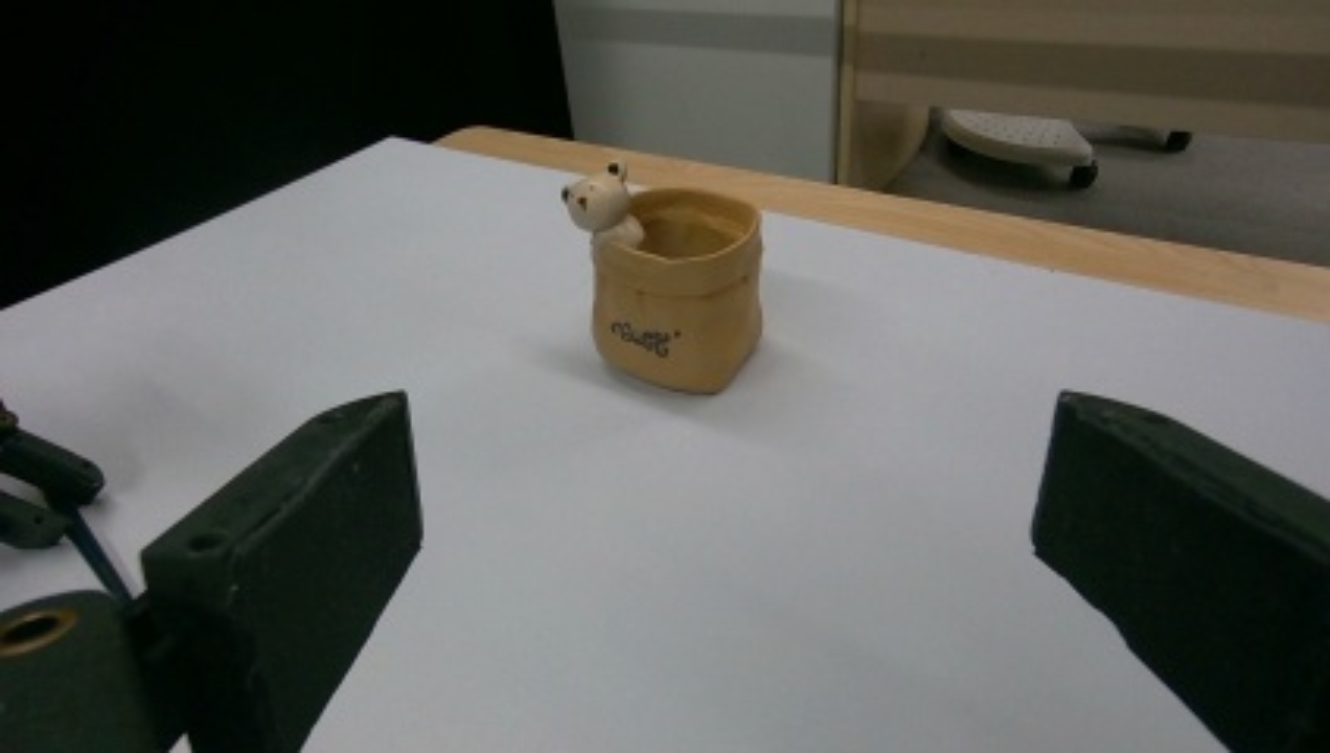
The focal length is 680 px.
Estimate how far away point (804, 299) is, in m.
0.38
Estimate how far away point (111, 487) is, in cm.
32.5
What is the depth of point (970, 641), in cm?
22.1
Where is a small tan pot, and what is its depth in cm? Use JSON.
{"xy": [675, 312], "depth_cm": 29.9}
